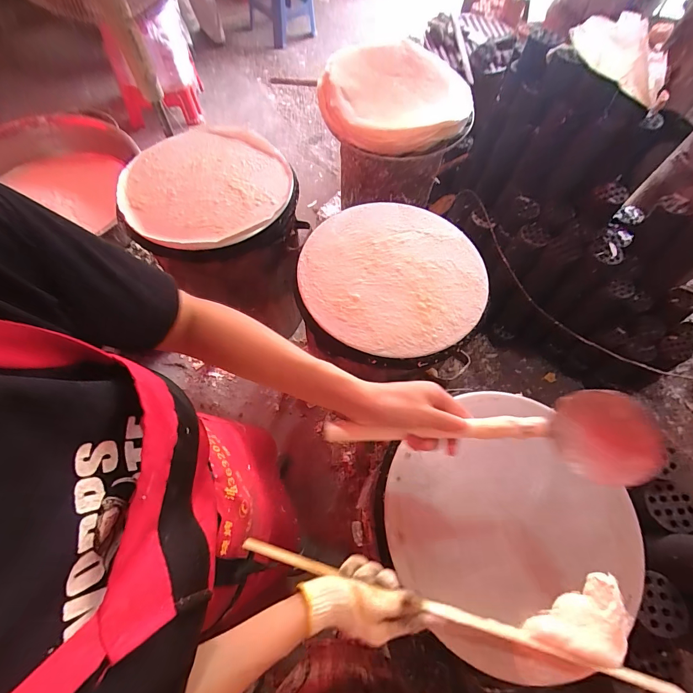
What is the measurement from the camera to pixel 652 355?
130.9 cm

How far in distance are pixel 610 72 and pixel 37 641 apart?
150.7 centimetres

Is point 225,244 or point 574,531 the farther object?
point 225,244

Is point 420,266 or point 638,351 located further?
point 638,351

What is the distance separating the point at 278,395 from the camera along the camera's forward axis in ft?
5.040

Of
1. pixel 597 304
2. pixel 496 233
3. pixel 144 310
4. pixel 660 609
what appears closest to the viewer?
pixel 144 310

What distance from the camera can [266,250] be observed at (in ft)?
2.633

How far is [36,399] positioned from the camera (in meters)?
0.194

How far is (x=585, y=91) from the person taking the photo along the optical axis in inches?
42.11

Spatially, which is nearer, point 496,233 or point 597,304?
point 597,304

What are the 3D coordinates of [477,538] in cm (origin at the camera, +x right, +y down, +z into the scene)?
(18.8, 27.6, 51.6)

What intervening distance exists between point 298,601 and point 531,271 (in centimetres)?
128.6

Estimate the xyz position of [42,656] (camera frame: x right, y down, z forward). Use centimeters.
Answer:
(-15.9, 16.2, 18.8)

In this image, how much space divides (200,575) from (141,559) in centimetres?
6.7

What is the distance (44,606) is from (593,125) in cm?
160.2

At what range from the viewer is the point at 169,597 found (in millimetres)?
268

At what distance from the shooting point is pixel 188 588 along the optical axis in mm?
285

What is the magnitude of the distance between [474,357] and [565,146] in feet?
2.907

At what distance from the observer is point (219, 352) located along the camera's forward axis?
1.277 ft

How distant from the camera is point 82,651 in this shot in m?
0.204

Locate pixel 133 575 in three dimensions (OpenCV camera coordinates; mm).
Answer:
(-145, 155, 244)

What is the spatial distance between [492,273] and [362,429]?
51.01 inches

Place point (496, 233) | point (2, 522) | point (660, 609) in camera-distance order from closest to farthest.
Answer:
point (2, 522)
point (660, 609)
point (496, 233)
